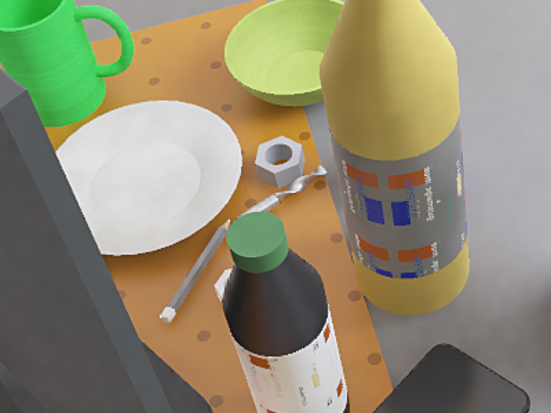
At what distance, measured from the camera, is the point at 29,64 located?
2.855ft

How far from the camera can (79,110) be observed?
91.5 centimetres

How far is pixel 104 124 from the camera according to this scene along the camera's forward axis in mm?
894

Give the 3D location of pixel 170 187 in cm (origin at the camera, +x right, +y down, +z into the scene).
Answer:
(-7.8, -1.4, 85.3)

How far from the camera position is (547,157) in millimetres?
820

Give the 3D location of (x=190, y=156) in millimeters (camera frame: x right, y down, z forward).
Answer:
(-64, -38, 871)

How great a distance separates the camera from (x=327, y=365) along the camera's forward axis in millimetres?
649

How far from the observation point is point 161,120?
890mm

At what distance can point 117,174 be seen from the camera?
0.871 metres

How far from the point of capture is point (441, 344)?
28.42 inches

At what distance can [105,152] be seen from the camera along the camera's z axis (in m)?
0.884
